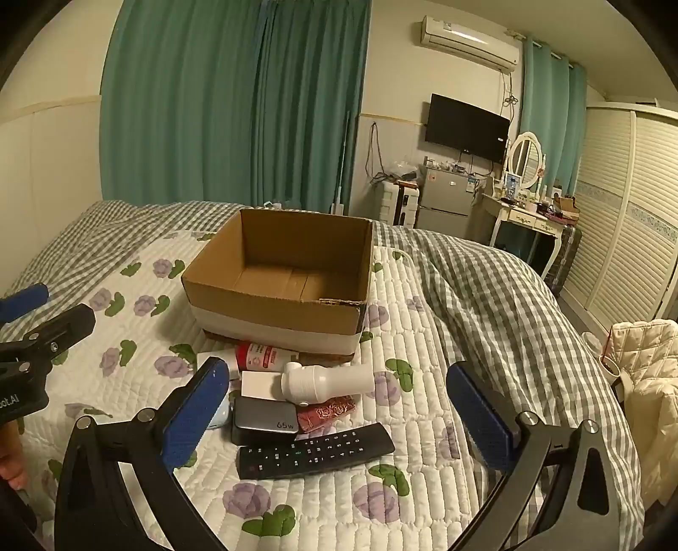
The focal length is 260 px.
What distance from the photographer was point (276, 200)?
230.3 cm

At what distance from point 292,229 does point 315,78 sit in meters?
2.132

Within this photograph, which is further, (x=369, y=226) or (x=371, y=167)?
(x=371, y=167)

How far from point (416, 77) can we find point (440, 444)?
241.9 centimetres

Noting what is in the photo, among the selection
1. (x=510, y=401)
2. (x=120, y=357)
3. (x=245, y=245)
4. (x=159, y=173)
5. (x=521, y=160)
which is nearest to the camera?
(x=510, y=401)

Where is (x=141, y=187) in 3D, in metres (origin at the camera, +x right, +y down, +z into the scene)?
(-0.985, -0.483, 0.968)

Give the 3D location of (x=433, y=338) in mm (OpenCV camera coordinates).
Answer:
(134, 75, 344)

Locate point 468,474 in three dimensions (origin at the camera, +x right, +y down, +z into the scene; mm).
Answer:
(134, 197, 192)

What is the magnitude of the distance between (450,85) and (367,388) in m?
2.408

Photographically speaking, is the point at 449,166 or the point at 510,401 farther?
the point at 449,166

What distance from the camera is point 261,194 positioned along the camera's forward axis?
225.2 centimetres

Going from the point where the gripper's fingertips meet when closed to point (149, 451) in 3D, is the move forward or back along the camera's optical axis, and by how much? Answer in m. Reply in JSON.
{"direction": "back", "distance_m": 0.084}

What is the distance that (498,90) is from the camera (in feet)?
4.945

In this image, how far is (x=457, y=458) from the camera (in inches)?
8.23

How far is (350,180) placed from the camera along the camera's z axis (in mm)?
2150

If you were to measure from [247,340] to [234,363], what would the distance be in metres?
0.036

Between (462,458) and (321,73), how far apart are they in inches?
98.38

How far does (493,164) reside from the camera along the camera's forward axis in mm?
1840

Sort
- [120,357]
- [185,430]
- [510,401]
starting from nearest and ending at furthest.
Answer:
1. [185,430]
2. [510,401]
3. [120,357]

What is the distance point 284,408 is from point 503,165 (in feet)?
7.896

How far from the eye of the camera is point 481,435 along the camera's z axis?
0.068 m

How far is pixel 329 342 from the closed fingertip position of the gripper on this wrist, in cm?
17.5

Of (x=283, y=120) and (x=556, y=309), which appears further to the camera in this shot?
(x=283, y=120)

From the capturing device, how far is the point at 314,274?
0.460 metres

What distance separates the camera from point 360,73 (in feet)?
5.455

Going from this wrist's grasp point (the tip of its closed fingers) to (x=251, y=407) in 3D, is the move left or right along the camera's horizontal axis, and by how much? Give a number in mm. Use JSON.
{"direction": "left", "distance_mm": 88}

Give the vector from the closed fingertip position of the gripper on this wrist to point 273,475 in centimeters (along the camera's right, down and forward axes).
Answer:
(-6.0, 13.9, 5.9)
